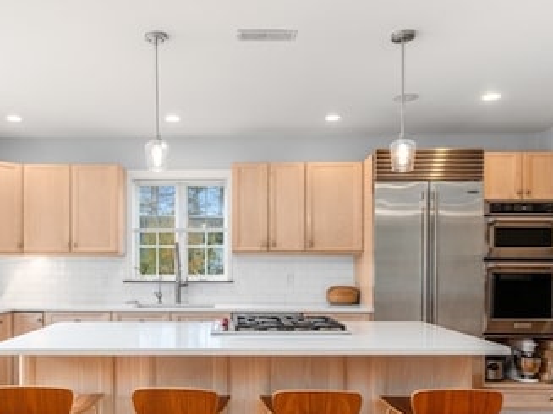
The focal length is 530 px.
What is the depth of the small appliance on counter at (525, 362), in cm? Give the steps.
Edge pixels: (527, 337), (527, 381)
Actual size ≈ 38.1 cm
Size in pixels = 381 - 337 = 44 px
Distance from the camera = focal length · actual size / size in pixels = 530 · 38.1 / 44 = 458.9 cm
